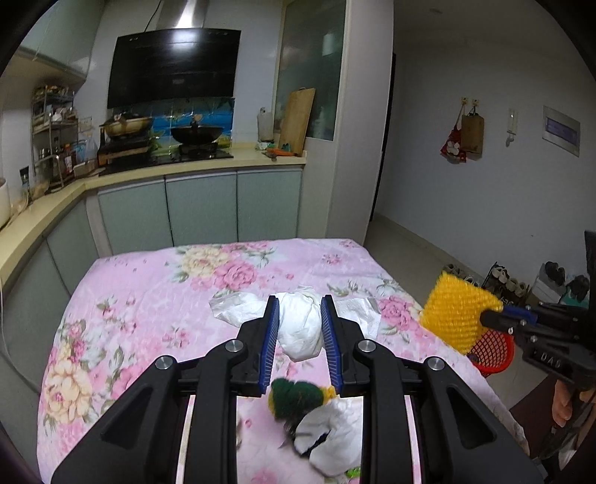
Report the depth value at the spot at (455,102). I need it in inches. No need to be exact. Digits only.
54
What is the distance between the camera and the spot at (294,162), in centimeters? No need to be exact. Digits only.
120
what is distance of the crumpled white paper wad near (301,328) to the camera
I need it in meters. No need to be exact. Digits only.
0.11
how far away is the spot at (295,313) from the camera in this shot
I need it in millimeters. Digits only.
114
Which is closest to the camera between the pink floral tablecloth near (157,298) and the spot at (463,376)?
spot at (463,376)
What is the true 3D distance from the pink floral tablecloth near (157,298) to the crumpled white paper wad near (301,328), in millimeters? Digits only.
330
